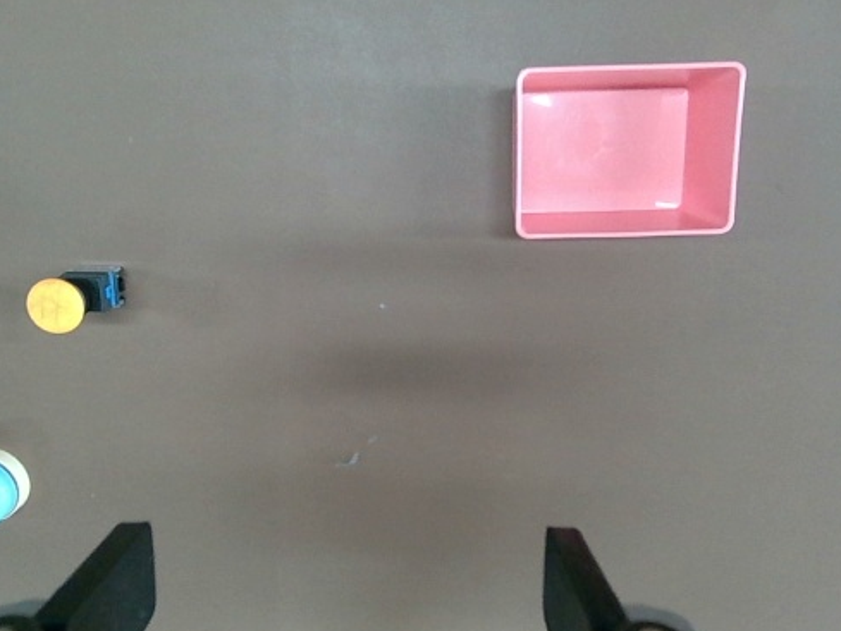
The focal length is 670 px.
Would the yellow cap go between two walls 3 cm apart?
No.
Please give distance of the yellow cap near [57, 303] from the pink box near [626, 148]. In cm, please. A rough figure will do.
42
